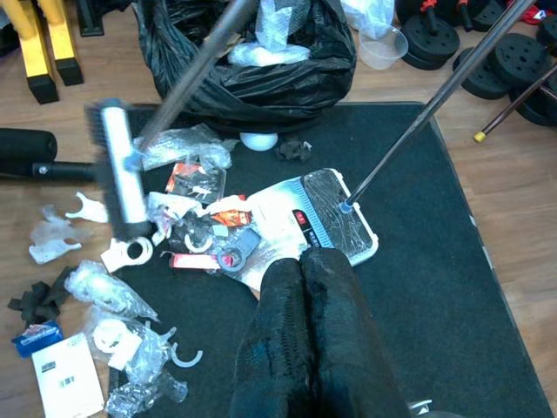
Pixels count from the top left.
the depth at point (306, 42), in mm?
874 mm from the camera.
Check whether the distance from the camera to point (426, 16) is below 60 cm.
no
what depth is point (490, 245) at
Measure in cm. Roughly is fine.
Its depth is about 87 cm.
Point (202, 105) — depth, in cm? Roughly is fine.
Point (202, 105) sits about 73 cm away.
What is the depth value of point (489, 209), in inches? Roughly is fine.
Depth: 36 in.
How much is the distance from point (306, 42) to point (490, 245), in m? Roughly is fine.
Around 0.68 m.
